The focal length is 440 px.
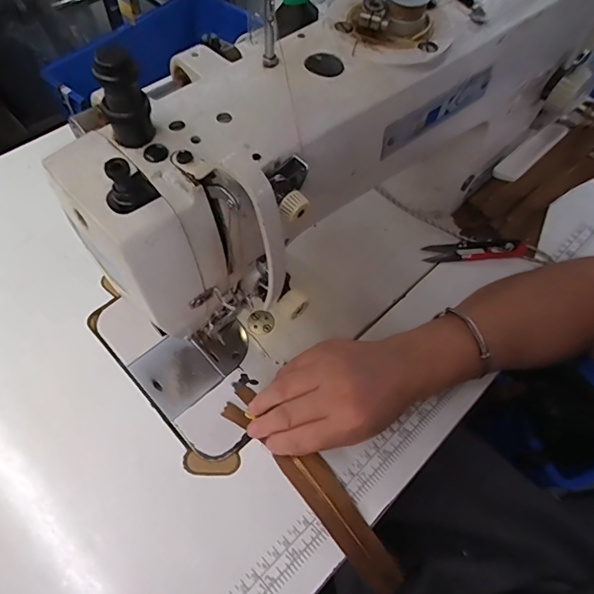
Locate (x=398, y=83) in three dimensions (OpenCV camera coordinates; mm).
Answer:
(56, -119, 242)

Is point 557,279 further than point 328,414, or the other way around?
point 557,279

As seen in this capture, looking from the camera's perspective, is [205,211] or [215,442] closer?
[205,211]

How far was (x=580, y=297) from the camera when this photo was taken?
0.354 m

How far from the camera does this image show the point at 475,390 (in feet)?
1.222

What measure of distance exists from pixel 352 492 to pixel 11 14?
5.354 ft

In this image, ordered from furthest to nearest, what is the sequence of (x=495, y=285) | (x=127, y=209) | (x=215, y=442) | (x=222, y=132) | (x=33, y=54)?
(x=33, y=54) > (x=495, y=285) > (x=215, y=442) > (x=222, y=132) > (x=127, y=209)

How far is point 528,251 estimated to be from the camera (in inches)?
17.75

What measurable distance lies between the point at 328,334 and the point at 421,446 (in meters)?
0.123

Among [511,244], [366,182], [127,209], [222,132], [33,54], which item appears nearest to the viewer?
[127,209]

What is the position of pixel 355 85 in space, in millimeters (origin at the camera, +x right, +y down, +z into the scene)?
(32, -115, 237)

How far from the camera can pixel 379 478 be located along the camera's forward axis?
34.6cm

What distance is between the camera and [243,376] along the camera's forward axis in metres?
0.381

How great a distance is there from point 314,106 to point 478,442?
1.664ft

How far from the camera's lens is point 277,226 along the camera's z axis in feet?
0.609

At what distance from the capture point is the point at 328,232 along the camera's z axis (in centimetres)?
45.7

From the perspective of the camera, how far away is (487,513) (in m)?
0.491

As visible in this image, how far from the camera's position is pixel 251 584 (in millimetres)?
307

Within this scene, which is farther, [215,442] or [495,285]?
[495,285]

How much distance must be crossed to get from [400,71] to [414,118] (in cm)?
3.1

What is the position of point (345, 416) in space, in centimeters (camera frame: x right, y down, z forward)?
(3.3, 8.2, 29.8)

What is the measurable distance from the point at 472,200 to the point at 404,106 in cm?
25.6

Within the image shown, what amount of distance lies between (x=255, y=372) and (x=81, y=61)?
3.302ft
